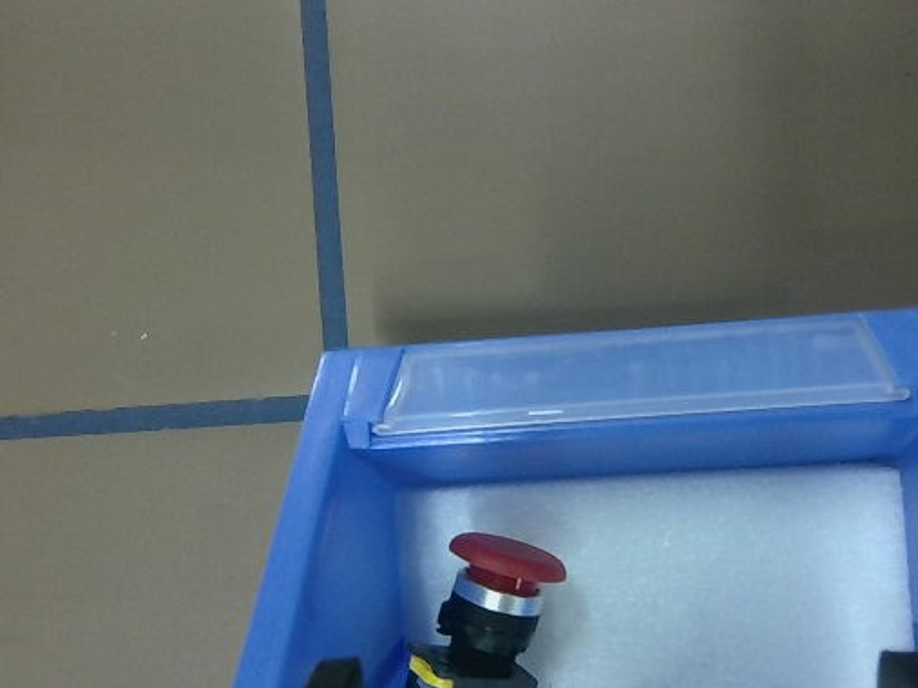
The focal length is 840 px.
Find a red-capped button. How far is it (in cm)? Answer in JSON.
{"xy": [509, 565], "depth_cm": 25.7}
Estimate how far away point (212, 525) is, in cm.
33.0
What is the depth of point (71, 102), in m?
0.33
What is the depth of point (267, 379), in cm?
32.7
